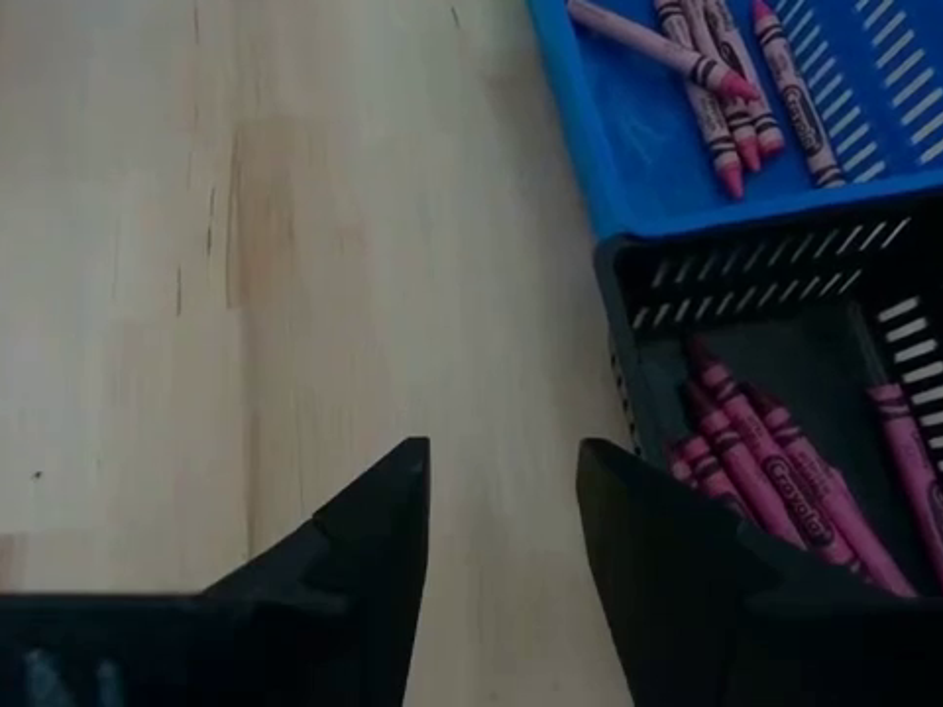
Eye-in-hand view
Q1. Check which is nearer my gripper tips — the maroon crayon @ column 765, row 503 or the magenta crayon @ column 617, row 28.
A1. The maroon crayon

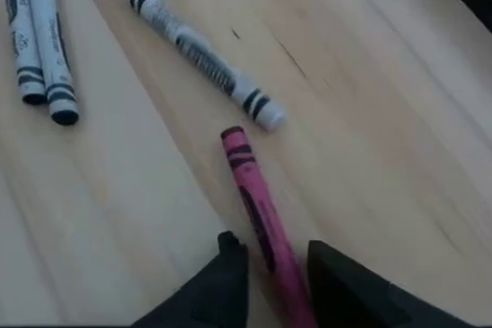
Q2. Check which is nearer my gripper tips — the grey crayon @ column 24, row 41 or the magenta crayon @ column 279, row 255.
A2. The magenta crayon

